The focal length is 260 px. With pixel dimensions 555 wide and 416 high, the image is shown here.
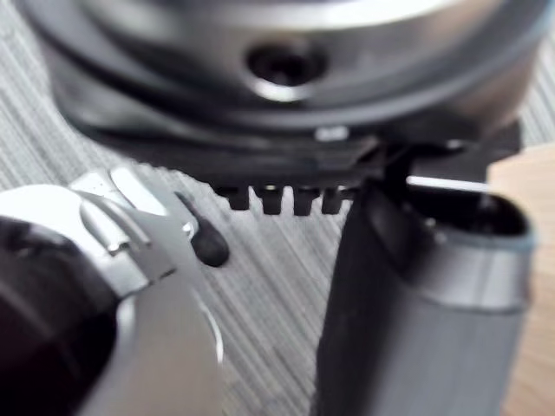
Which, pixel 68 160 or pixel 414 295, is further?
pixel 68 160

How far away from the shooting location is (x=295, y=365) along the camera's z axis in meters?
0.619

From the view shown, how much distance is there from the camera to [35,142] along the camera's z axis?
48.2cm

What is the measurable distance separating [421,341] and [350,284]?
19 mm

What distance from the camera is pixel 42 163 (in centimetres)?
48.6

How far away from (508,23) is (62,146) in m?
0.667

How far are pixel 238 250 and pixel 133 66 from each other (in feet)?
1.808

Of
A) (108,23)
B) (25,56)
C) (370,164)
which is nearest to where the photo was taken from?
(108,23)

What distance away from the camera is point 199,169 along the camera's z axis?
0.069 metres

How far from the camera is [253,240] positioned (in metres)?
0.587

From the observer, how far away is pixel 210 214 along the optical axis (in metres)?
0.563

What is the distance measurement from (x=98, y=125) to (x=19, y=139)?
0.650 m

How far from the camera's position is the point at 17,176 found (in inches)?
18.78

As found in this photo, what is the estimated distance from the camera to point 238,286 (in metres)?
0.580

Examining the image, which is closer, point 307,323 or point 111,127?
point 111,127

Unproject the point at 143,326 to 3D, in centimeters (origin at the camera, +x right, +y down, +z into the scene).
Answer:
(-6.4, 4.5, 11.5)

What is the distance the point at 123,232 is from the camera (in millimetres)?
143

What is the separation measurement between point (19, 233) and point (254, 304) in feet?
1.708

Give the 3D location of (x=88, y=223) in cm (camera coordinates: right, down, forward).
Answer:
(-10.1, -0.1, 12.9)

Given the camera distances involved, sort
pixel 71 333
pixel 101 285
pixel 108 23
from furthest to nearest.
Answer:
pixel 101 285, pixel 71 333, pixel 108 23

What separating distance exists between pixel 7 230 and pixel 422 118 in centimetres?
14.8

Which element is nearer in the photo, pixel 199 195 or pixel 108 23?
pixel 108 23

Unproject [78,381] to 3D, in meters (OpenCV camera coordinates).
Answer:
(-0.068, 0.051, 0.083)
